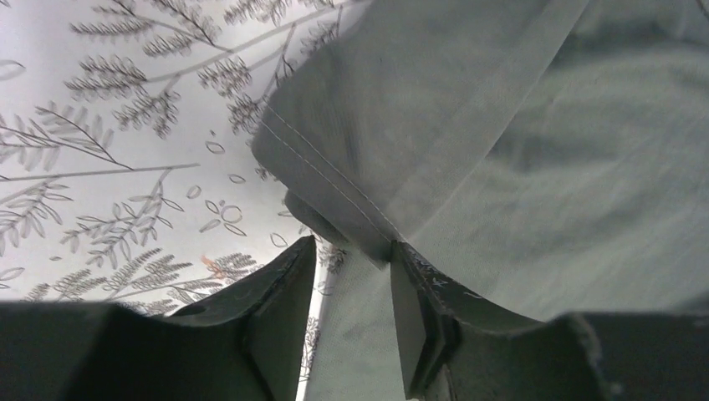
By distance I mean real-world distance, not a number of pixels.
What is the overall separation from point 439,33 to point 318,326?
14.7 centimetres

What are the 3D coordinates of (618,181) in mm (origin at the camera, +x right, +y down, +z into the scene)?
(157, -14, 213)

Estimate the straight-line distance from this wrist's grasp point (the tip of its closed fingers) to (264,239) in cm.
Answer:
4.2

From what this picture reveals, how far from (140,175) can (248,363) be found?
0.11 m

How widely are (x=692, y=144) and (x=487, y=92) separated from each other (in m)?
0.17

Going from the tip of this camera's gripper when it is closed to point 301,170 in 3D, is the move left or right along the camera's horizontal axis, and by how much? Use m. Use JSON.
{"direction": "left", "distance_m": 0.020}

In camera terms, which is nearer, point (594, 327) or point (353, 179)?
point (594, 327)

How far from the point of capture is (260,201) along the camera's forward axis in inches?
6.16

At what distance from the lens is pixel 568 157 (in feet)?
0.64

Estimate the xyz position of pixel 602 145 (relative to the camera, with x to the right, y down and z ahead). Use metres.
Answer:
(0.138, -0.033, 0.200)

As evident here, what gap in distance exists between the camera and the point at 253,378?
6.4cm

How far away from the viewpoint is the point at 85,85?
0.13 m

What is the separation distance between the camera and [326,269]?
0.18 meters

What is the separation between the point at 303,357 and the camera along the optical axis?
19.0cm

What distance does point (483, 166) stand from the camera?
178 mm

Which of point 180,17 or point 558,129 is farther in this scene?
point 558,129

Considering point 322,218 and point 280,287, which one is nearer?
point 280,287

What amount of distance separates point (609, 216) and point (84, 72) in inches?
10.81

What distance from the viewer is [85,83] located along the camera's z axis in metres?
0.13

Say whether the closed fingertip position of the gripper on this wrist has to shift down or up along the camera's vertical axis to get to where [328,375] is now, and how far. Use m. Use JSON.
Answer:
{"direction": "down", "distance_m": 0.076}

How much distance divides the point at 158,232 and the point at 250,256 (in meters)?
0.04

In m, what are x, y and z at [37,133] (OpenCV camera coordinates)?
(-0.113, -0.025, 0.126)

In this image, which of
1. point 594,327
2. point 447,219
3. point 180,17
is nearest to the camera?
point 594,327

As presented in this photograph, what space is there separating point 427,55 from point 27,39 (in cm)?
13.9

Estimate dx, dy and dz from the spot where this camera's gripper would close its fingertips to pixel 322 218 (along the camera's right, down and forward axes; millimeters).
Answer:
(-12, -13, 3)

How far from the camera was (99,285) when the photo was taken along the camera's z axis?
149mm

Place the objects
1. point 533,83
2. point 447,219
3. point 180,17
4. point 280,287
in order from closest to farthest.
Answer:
point 280,287 → point 180,17 → point 533,83 → point 447,219
